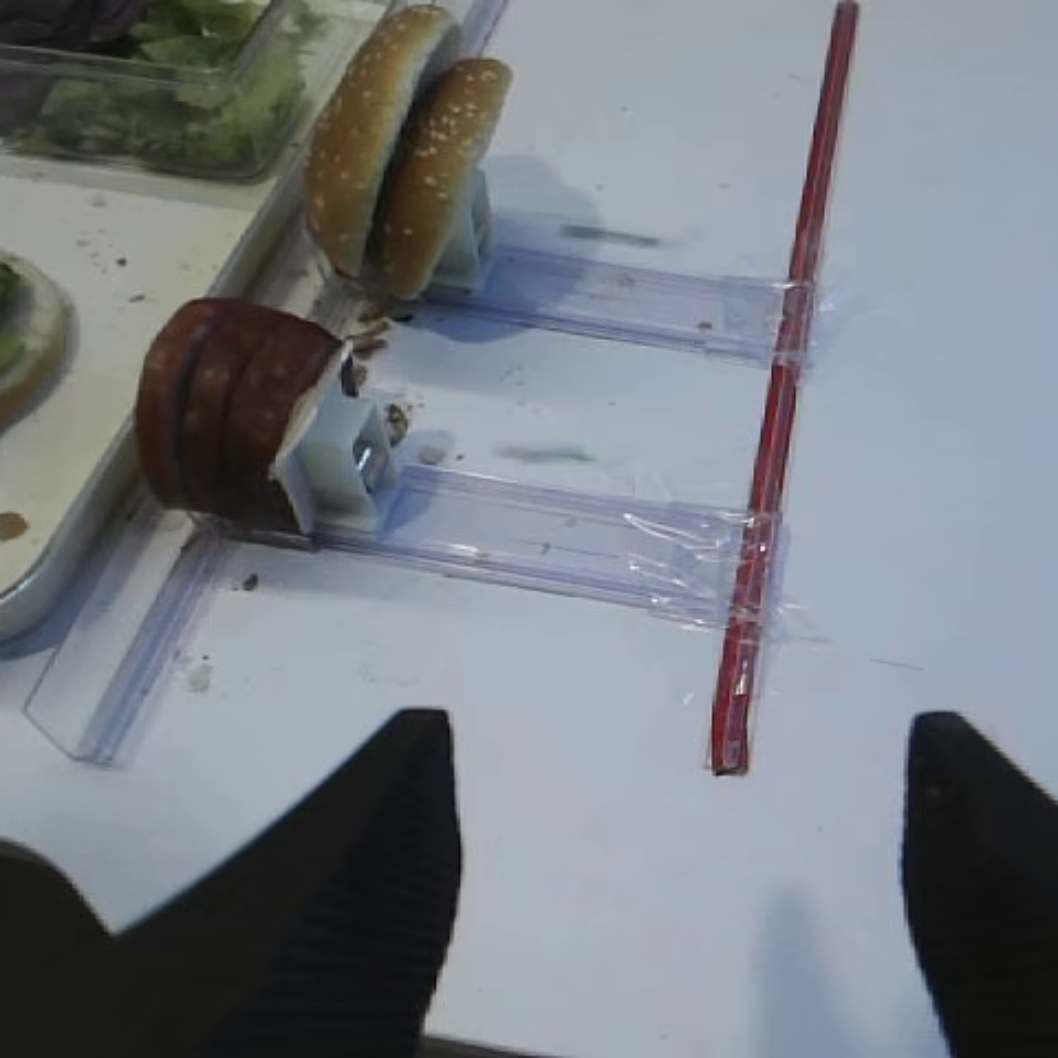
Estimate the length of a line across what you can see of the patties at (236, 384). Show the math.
Actual size ≈ 6.0 cm
Opposite edges: (206, 511), (256, 305)
Apparent size = √((256 − 206)² + (511 − 305)²) = 212 px
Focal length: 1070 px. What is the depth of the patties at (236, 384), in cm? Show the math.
Distance from the camera = focal length × actual size / apparent size = 1070 × 6.0 / 212 = 30.3 cm
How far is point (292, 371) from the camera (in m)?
0.301
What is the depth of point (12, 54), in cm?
42.1
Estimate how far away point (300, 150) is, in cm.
41.4
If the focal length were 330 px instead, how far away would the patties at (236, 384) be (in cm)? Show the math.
Distance from the camera = focal length × actual size / apparent size = 330 × 6.0 / 212 = 9.3 cm
